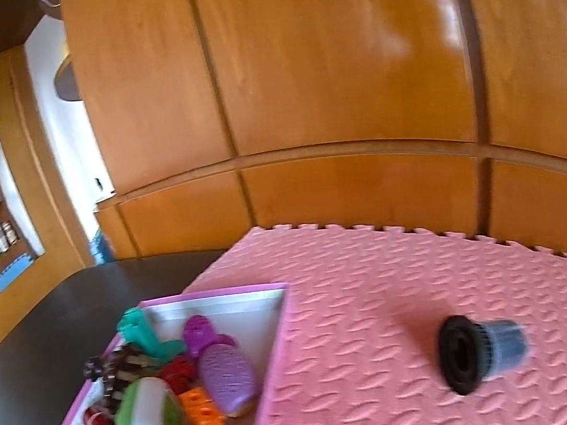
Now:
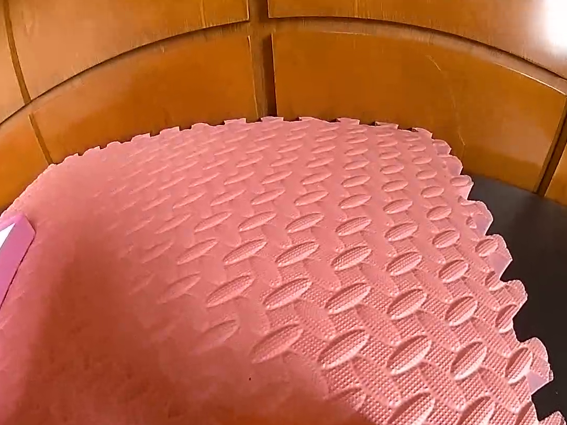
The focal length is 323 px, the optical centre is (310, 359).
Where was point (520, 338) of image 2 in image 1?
out of view
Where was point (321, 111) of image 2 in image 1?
[523, 236]
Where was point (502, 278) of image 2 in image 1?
out of view
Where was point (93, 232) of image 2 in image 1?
[378, 326]
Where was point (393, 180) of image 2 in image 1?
out of view
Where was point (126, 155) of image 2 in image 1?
[362, 245]
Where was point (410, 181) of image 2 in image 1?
out of view
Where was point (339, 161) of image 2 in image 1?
[558, 298]
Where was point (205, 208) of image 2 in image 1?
hidden
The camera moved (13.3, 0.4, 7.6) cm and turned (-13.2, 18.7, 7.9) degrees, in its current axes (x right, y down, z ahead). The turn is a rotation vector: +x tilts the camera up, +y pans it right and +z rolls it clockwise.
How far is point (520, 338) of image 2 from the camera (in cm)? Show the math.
In image 1: out of view, so can't triangulate
Depth by eye ≈ 15.4 cm
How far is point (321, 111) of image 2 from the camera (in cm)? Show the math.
In image 1: (523, 236)
Lens distortion: too large to triangulate
Depth by eye ≈ 30.2 cm
